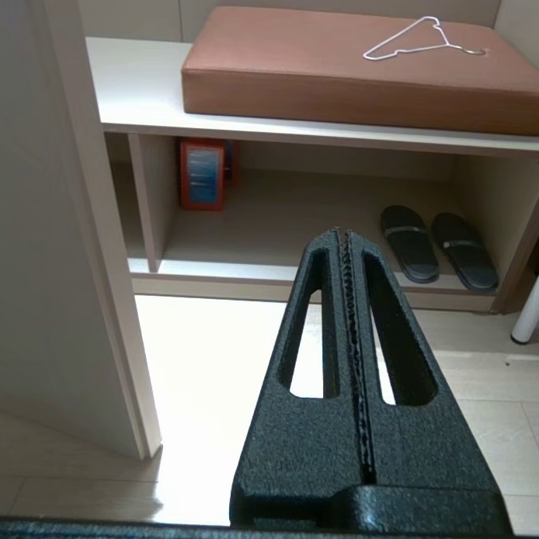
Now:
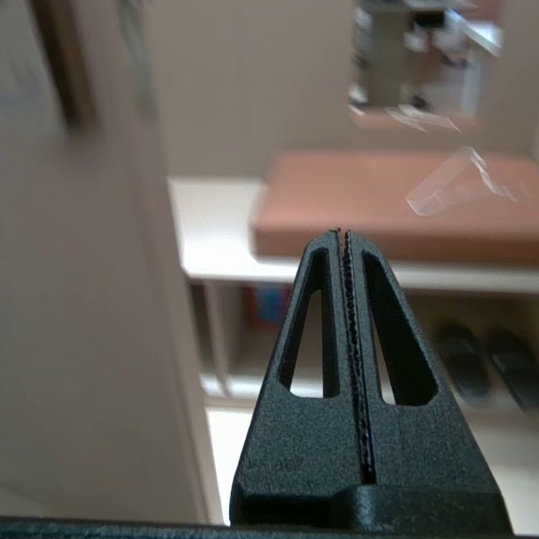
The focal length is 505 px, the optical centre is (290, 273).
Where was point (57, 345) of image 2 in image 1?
out of view
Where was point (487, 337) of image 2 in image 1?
[435, 224]
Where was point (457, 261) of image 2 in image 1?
[413, 121]
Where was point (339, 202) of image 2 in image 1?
[284, 51]
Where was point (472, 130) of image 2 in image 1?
out of view
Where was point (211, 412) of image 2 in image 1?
[139, 296]
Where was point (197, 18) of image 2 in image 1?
out of view
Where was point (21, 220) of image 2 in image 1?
out of view
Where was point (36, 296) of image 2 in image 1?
out of view
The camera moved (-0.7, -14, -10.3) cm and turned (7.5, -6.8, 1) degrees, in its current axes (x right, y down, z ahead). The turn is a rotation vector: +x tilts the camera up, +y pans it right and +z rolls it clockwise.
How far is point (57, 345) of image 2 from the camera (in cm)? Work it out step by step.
Match in image 1: out of view, so can't triangulate
Depth ≈ 71.0 cm
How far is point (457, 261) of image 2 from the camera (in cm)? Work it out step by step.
Match in image 1: (413, 121)
Lens distortion: small
With the camera's turn undone = (413, 121) rotated by (-7.5, 6.8, -1) degrees = (472, 184)
Disparity in y = 184 − 261 = -77 px
Pixels from centre = 184 − 273 = -89 px
Depth = (focal length × move down − pixels from centre × move ahead) ÷ disparity = (505 × (-14) − (-89) × (-10.3)) ÷ (-77) = (-7070 − 916.7) ÷ (-77) = -7986.7 ÷ (-77) = 103.7 cm
